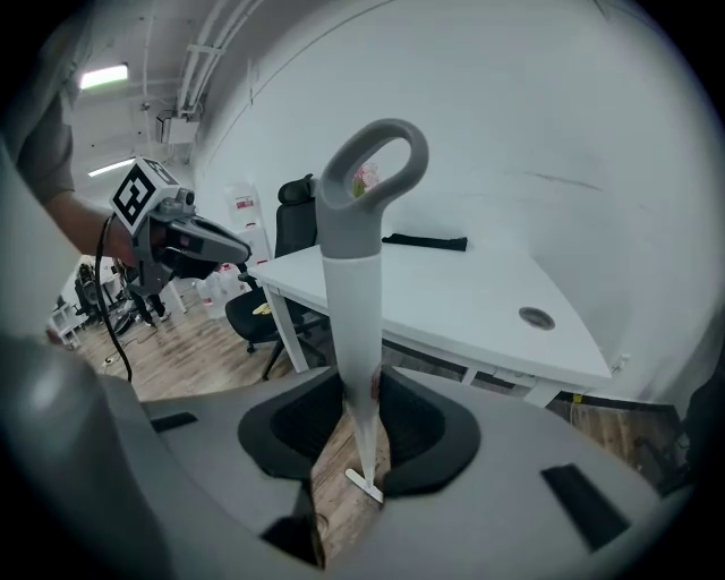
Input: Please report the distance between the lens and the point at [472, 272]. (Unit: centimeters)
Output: Looks like 41.1 centimeters.
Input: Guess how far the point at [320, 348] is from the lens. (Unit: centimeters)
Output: Somewhere near 114.0 centimeters.
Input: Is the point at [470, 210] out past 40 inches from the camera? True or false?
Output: False.
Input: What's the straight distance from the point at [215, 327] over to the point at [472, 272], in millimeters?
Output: My estimate is 2083 millimeters.
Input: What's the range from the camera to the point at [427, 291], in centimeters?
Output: It's roughly 34.4 centimeters from the lens.
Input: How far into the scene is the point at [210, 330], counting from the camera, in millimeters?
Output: 1348 millimeters, roughly.
